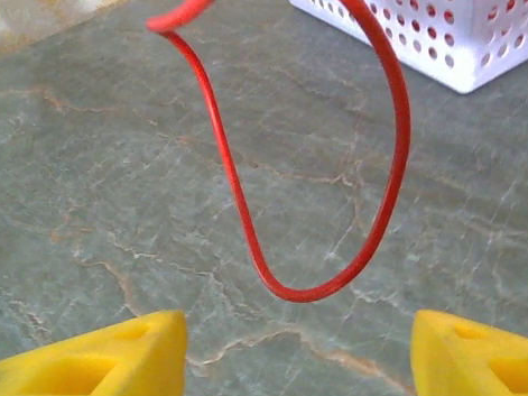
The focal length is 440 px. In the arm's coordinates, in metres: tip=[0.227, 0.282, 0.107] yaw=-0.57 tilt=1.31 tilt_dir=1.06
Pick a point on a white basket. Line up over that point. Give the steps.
White basket: pixel (462, 27)
Where the gripper would land: below the picture
Offset right in the picture ~ 0.089 m
Offset up in the picture ~ 0.195 m
Picture right, in the arm's axes = (cos(yaw), sin(yaw)) = (cos(-0.57), sin(-0.57)) = (0.842, -0.540)
Picture up, in the arm's axes = (-sin(yaw), cos(yaw)) = (0.540, 0.842)
Move = offset right * picture right + offset up * picture up = 0.089 * (0.842, -0.540) + 0.195 * (0.540, 0.842) = (0.180, 0.116) m
New position = tip + move = (0.227, 0.282) + (0.180, 0.116) = (0.407, 0.398) m
Distance to move = sqrt(0.180**2 + 0.116**2) = 0.214 m
Already lined up (within 0.02 m)? 0.214 >= 0.02, so no
